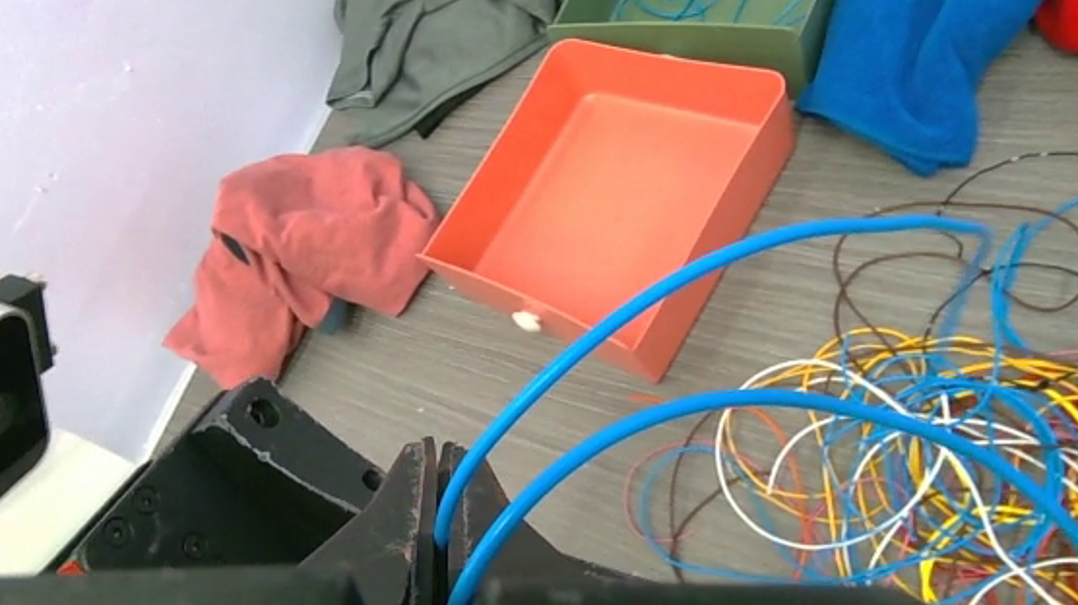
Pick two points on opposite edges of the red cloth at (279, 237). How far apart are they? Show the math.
Actual span ≈ 14.0 cm
Edge pixels: (244, 167), (321, 320)
Apparent span = √((321 - 244)² + (320 - 167)²) = 171 px
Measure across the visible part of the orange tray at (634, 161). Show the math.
Actual span ≈ 20.5 cm
Edge pixels: (531, 327), (697, 61)
Apparent span = √((697 - 531)² + (327 - 61)²) = 314 px
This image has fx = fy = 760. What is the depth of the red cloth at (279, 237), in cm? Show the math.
Distance = focal length · actual span / apparent span = 760 · 14.0 / 171 = 62.2 cm
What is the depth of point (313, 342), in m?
0.66
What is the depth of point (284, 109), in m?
0.80
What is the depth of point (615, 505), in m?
0.47
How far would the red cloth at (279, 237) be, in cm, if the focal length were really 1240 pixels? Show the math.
Distance = focal length · actual span / apparent span = 1240 · 14.0 / 171 = 101.5 cm
